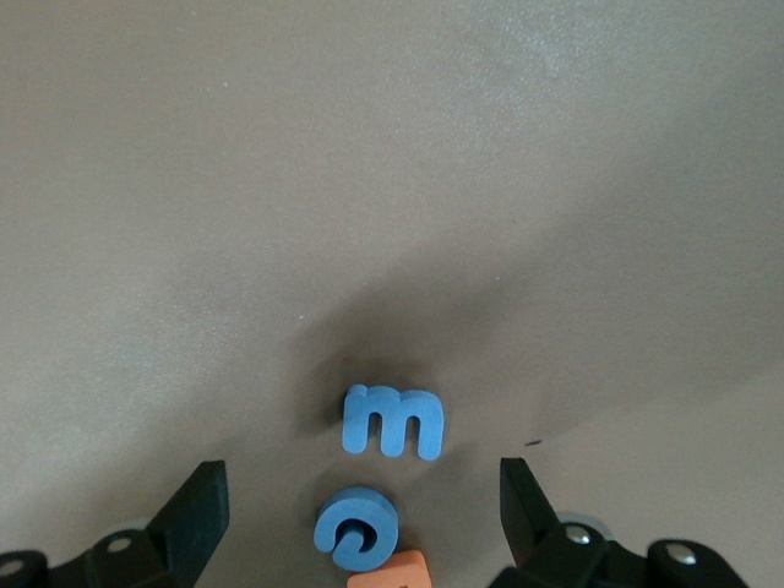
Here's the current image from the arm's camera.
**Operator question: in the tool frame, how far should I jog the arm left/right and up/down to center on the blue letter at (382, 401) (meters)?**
right: 0.007 m; up: 0.021 m

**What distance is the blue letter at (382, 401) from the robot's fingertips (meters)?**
0.024 m

